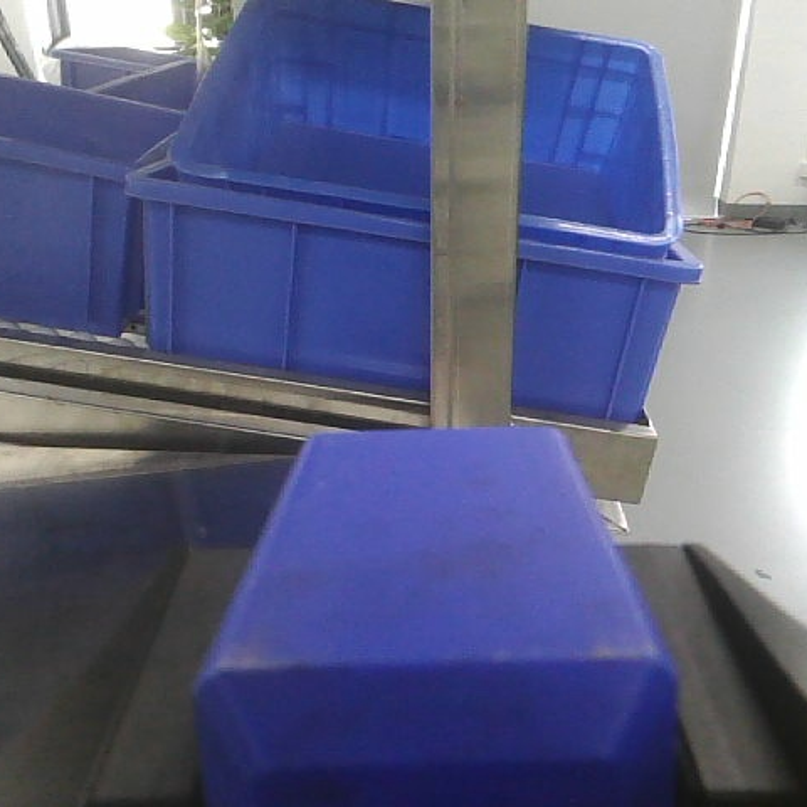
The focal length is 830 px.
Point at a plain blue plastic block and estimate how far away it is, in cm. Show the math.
Position in the image: (437, 639)
Edge pixels: (226, 617), (649, 617)
Size in the image = 649 - 226 = 423 px
Physical size: about 3.9 cm
Depth = focal length * physical size / size in the image = 830 * 3.9 / 423 = 7.7 cm
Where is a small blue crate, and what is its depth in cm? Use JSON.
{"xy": [269, 281], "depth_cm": 73.1}
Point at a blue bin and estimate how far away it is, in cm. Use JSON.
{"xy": [19, 226], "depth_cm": 79.2}
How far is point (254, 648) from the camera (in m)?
0.07
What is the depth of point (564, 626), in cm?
7.4
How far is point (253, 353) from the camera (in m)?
0.76
